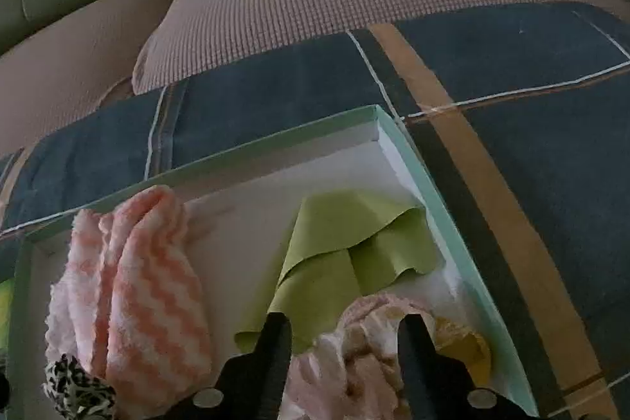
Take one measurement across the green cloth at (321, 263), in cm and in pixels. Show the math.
Real size ≈ 10.3 cm
Edge pixels: (253, 306), (416, 205)
Size in pixels = √((416 - 253)² + (306 - 205)²) = 192 px
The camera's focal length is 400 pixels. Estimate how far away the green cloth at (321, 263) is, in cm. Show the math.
Distance from the camera = focal length · real size / size in pixels = 400 · 10.3 / 192 = 21.5 cm
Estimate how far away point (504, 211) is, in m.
0.22
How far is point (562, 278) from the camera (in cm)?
18.9
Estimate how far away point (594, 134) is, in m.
0.23
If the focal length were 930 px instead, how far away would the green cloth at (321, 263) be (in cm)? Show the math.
Distance from the camera = focal length · real size / size in pixels = 930 · 10.3 / 192 = 49.9 cm
